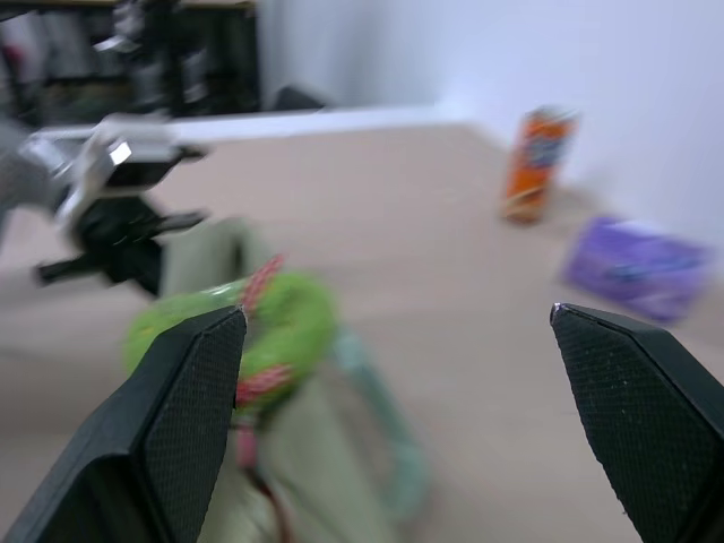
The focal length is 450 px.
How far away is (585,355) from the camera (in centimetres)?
8.9

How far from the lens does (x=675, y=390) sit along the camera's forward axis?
0.065m

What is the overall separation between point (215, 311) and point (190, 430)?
3.1 cm

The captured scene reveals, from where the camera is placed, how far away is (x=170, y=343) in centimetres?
7.6

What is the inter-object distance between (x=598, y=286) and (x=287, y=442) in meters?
0.419

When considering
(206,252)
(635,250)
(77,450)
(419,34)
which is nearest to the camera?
(77,450)

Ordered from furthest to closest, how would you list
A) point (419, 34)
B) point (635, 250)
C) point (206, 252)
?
point (419, 34) > point (635, 250) > point (206, 252)

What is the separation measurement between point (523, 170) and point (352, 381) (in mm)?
357

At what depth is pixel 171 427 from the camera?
0.064 m

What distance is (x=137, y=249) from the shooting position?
31.1cm

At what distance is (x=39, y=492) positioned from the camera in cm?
5.5

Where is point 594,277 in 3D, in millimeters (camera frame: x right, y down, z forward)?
(254, 6, 470)

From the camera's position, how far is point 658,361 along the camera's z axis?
7.0 centimetres

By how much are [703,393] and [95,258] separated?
33.7 cm

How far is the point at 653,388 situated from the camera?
6.9 centimetres

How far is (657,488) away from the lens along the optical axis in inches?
2.69

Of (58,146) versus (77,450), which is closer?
(77,450)

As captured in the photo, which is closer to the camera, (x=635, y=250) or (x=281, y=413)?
(x=281, y=413)

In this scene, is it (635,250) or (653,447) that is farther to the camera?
(635,250)

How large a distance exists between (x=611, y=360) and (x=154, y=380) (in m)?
0.078

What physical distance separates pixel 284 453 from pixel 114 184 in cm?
21.8

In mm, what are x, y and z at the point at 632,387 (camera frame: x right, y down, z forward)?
(47, 19, 74)

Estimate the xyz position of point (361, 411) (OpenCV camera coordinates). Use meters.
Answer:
(0.005, 0.106, 0.339)
